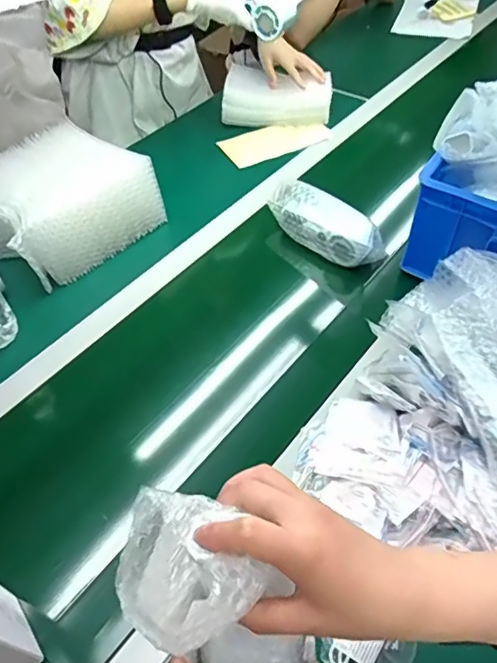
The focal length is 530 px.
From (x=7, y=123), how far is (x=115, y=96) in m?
0.538

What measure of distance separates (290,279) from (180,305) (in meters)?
0.270

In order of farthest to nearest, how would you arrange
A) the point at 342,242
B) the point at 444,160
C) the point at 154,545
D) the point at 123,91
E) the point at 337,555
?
the point at 123,91 > the point at 342,242 > the point at 444,160 > the point at 154,545 > the point at 337,555

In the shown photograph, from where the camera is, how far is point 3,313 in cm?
72.2

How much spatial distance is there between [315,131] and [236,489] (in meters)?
0.935

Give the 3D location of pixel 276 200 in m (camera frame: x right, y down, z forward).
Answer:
(0.046, -0.211, 0.855)

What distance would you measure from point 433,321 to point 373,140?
1.201m

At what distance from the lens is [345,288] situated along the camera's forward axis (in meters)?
0.842

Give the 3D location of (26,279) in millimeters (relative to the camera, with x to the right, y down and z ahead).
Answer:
(-331, -77, 789)

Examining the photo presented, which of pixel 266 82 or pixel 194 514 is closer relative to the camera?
pixel 194 514

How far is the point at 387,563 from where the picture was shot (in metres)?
0.297

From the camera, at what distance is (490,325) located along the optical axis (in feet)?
1.869

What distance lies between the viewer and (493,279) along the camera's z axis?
61.2 cm

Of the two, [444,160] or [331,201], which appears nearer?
[444,160]

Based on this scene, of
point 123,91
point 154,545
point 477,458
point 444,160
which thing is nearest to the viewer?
point 154,545

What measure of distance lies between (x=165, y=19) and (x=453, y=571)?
2.928ft

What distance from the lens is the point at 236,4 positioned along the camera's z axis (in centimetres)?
85.7

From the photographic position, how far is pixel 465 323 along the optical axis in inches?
23.04

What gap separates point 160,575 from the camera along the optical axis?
1.025 ft

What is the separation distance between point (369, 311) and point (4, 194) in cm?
57.7

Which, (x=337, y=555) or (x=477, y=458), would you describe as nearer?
(x=337, y=555)

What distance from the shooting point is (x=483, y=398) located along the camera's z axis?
57.3cm

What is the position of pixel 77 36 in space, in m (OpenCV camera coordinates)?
(-0.273, -0.473, 0.849)
